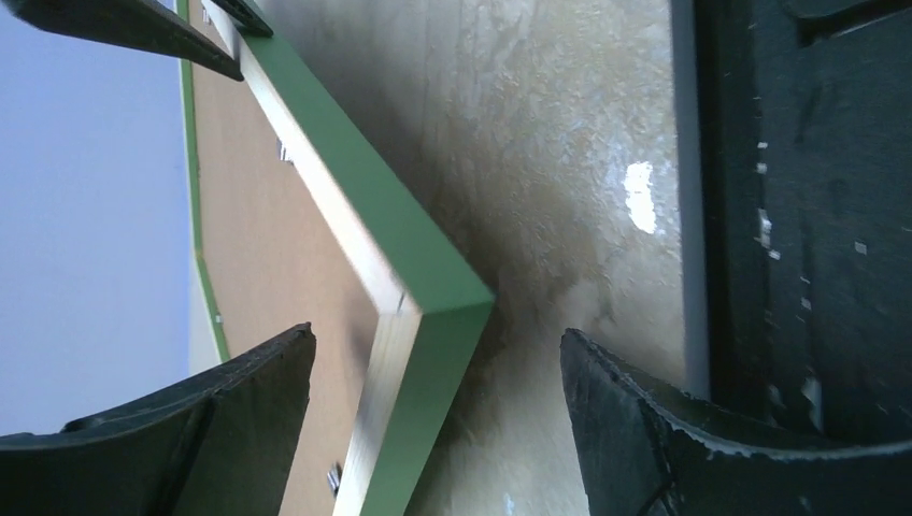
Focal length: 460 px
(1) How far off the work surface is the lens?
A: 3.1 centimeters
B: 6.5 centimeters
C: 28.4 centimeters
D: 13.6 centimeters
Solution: D
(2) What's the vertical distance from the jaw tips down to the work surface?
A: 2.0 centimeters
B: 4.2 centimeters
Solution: B
